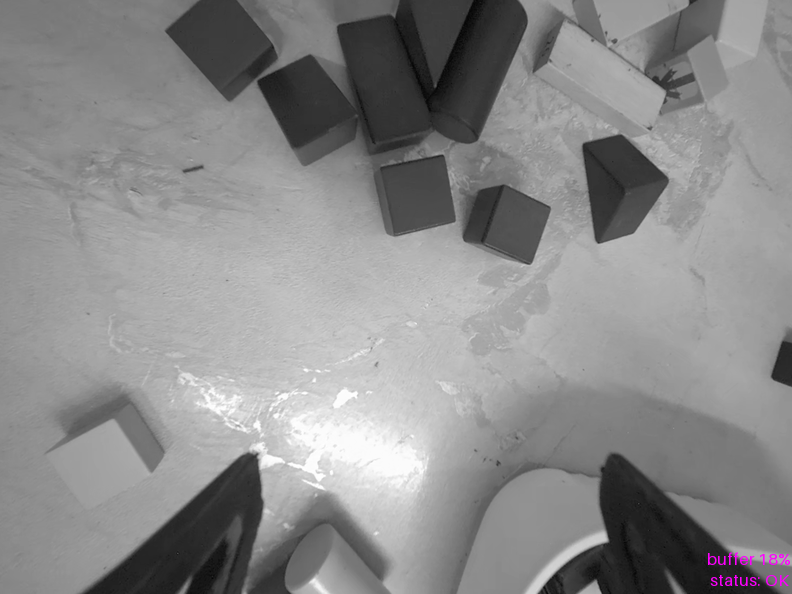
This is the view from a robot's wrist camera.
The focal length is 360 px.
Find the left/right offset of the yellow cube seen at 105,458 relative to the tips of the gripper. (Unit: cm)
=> left 14.3 cm
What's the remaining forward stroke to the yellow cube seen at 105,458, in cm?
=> 4.3 cm
